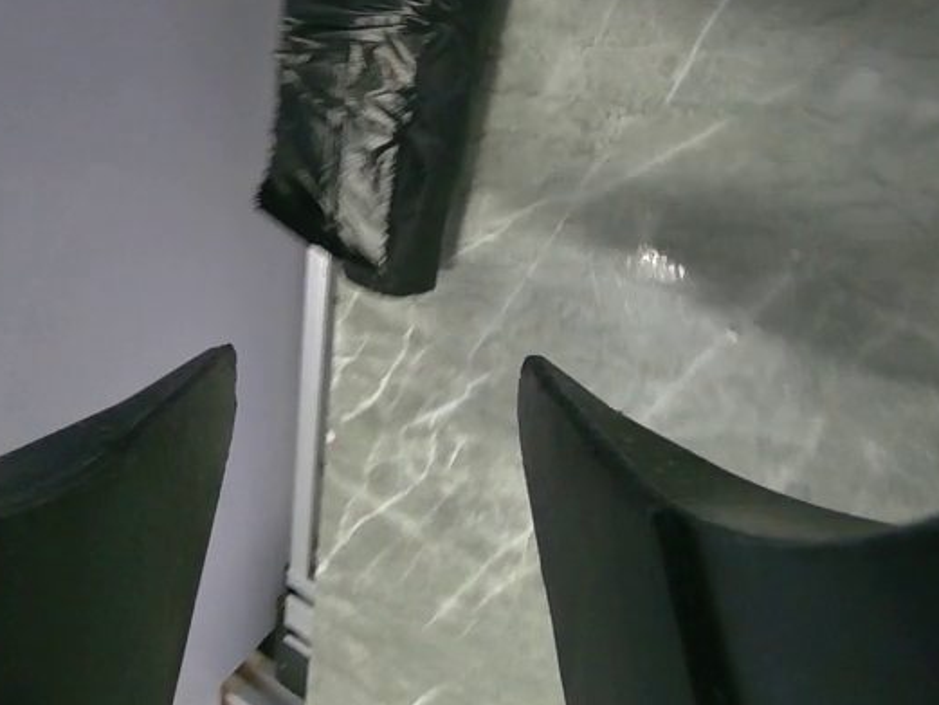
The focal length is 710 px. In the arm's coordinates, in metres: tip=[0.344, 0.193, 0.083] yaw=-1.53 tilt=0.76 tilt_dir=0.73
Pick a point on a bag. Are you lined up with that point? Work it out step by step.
Bag: at (357, 29)
Where the gripper would land, going straight down: (520, 273)
Offset right in the image: about -0.037 m
Offset up in the image: about 0.069 m
Image right, in the arm's axes = (cos(yaw), sin(yaw)) = (cos(-1.53), sin(-1.53)) = (0.041, -0.999)
Image up, in the arm's axes = (-sin(yaw), cos(yaw)) = (0.999, 0.041)
Move = offset right * image right + offset up * image up = -0.037 * (0.041, -0.999) + 0.069 * (0.999, 0.041) = (0.067, 0.040) m
Goal = tip + move = (0.344, 0.193) + (0.067, 0.040) = (0.411, 0.233) m
Distance to move = sqrt(0.067^2 + 0.040^2) = 0.078 m
Lined up (within 0.02 m)? 0.078 >= 0.02, so no
